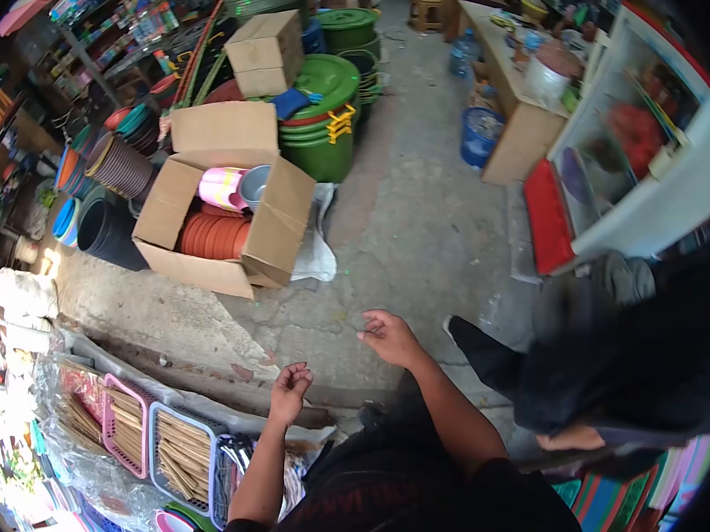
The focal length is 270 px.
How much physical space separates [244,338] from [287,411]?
99.4cm

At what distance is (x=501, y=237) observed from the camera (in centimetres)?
136.6

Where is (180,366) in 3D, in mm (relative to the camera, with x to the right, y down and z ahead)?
(-1004, 584, 1269)

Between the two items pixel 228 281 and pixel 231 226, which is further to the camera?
pixel 231 226

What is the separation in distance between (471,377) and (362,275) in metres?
0.770

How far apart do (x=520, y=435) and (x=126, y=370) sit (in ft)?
6.665

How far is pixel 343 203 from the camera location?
1.483 m

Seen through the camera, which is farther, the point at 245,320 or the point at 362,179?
the point at 362,179

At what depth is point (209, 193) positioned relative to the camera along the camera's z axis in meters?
1.102

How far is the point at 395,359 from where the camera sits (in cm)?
41.6

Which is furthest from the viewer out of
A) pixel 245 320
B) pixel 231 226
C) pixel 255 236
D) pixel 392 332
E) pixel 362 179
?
pixel 362 179

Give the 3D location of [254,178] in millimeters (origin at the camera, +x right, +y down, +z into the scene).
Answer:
(-443, -391, 1117)

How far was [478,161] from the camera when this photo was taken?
1.438 m

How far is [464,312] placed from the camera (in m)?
1.281

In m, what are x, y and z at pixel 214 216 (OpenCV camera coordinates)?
(-0.682, -0.244, 1.192)

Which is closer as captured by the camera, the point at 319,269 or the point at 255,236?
the point at 255,236

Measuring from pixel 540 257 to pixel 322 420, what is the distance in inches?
51.93

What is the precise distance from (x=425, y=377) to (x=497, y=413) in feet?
3.737

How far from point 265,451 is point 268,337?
0.988m

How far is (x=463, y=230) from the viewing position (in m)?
1.417

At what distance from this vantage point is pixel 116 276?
55.00 inches

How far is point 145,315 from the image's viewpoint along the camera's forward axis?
134.7 cm

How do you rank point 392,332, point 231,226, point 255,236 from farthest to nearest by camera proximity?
1. point 231,226
2. point 255,236
3. point 392,332
